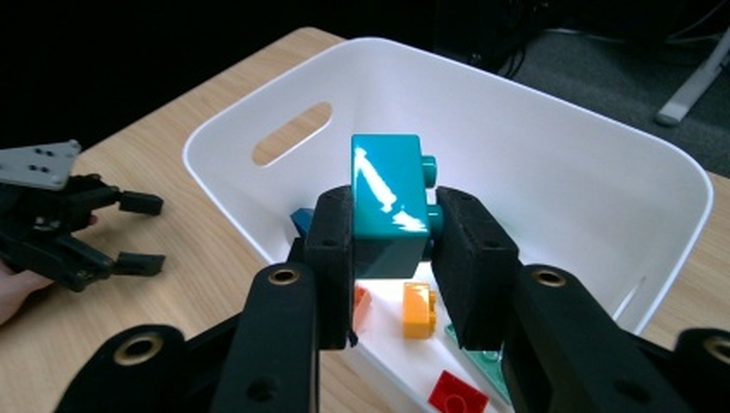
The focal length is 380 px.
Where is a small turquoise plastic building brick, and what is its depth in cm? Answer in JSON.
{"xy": [396, 221], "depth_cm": 9.6}
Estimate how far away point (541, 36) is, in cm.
167.4
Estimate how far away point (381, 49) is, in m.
0.29
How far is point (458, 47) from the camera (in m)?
1.57
